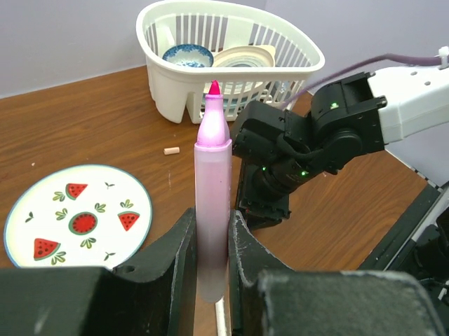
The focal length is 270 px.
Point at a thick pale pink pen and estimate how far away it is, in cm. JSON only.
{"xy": [212, 152], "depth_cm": 10.7}
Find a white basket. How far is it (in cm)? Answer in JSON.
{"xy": [219, 26], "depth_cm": 74.9}
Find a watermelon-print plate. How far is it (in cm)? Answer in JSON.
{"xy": [86, 215], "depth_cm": 43.5}
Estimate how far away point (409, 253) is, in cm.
51.8
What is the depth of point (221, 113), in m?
0.110
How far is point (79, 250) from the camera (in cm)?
39.8
